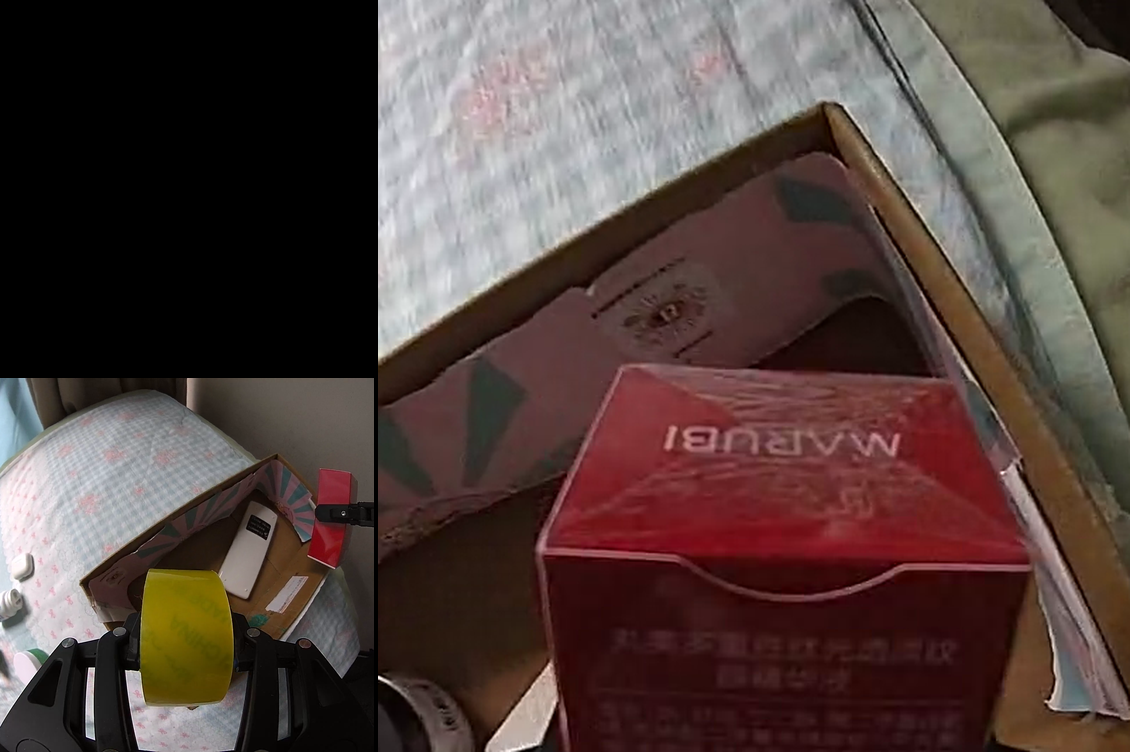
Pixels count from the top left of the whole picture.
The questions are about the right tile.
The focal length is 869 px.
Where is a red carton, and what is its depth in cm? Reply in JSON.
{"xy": [781, 701], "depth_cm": 7.4}
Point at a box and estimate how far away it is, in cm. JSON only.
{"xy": [1099, 574], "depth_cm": 15.1}
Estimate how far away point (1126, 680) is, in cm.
15.4
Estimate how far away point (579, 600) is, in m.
0.070
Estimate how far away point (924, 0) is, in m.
0.294
